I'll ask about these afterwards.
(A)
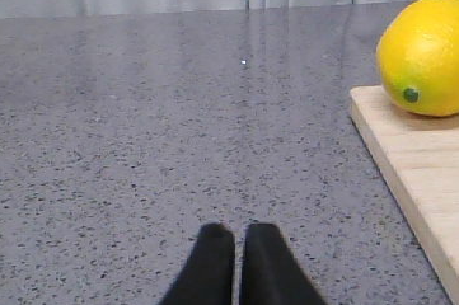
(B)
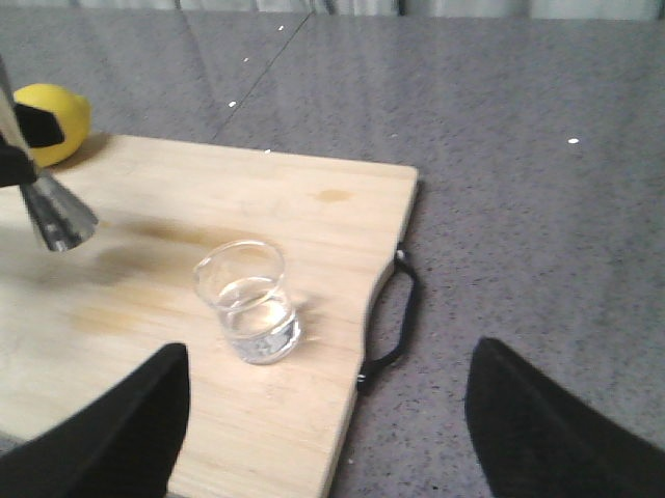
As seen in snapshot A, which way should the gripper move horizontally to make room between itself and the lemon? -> left
